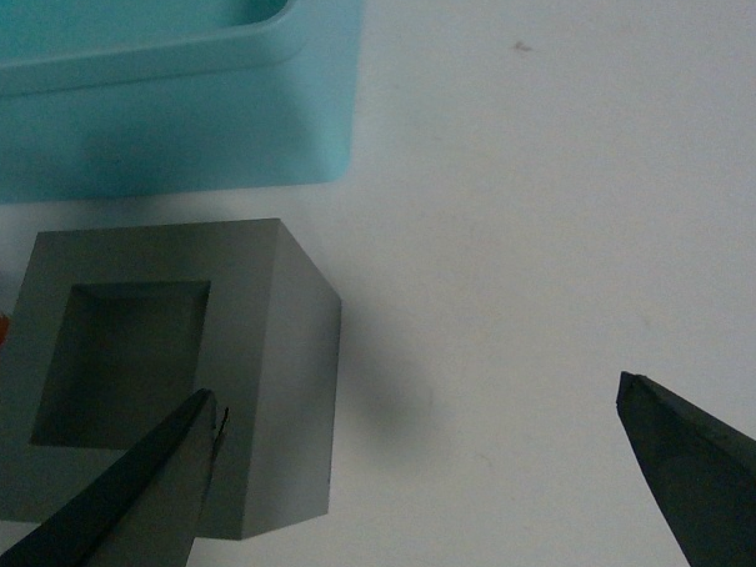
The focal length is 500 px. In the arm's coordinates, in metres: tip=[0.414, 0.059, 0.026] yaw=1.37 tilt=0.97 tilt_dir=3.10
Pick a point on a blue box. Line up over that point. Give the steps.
Blue box: at (104, 85)
Going straight down, the gripper lands at: (433, 452)
Error right in the image: about -0.103 m
Error up in the image: about 0.114 m
Image right, in the arm's axes = (cos(yaw), sin(yaw)) = (cos(1.37), sin(1.37)) = (0.199, 0.980)
Image up, in the arm's axes = (-sin(yaw), cos(yaw)) = (-0.980, 0.199)
Move = error right * image right + error up * image up = -0.103 * (0.199, 0.980) + 0.114 * (-0.980, 0.199) = (-0.132, -0.078) m
Goal = tip + move = (0.414, 0.059) + (-0.132, -0.078) = (0.282, -0.019) m
Length of the move = sqrt((-0.132)^2 + (-0.078)^2) = 0.153 m
Lined up already (within 0.02 m)? 0.153 >= 0.02, so no
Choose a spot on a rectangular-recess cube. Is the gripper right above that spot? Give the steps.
Rectangular-recess cube: at (135, 319)
Going straight down, the gripper lands at: (433, 452)
Error right in the image: about -0.090 m
Error up in the image: about 0.034 m
Image right, in the arm's axes = (cos(yaw), sin(yaw)) = (cos(1.37), sin(1.37)) = (0.199, 0.980)
Image up, in the arm's axes = (-sin(yaw), cos(yaw)) = (-0.980, 0.199)
Move = error right * image right + error up * image up = -0.090 * (0.199, 0.980) + 0.034 * (-0.980, 0.199) = (-0.051, -0.081) m
Goal = tip + move = (0.414, 0.059) + (-0.051, -0.081) = (0.363, -0.022) m
Length of the move = sqrt((-0.051)^2 + (-0.081)^2) = 0.096 m
Lined up (within 0.02 m)? 0.096 >= 0.02, so no
